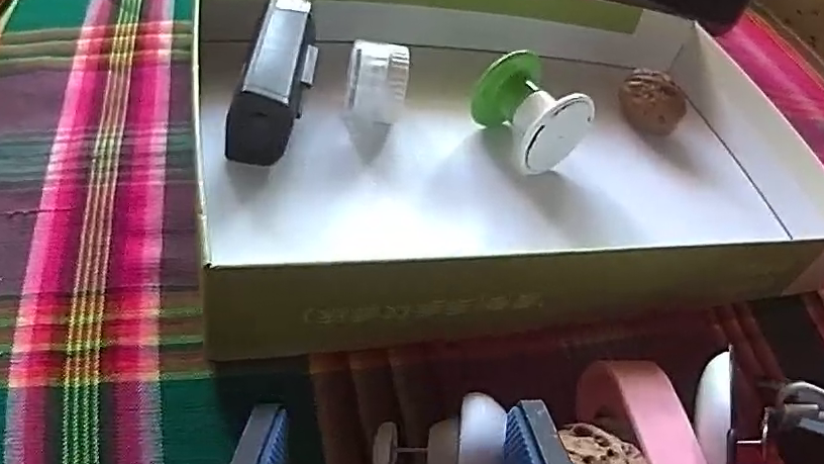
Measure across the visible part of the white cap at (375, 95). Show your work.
Real span ~ 2.8 cm
Endpoints: (372, 124), (382, 42)
Apparent span = sqrt((382 - 372)**2 + (124 - 42)**2) = 83 px
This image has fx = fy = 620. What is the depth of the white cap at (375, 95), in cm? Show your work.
Distance = focal length * real span / apparent span = 620 * 2.8 / 83 = 20.9 cm
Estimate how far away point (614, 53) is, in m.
0.282
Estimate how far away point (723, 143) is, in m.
0.269
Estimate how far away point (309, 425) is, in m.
0.142
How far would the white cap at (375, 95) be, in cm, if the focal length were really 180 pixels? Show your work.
Distance = focal length * real span / apparent span = 180 * 2.8 / 83 = 6.1 cm
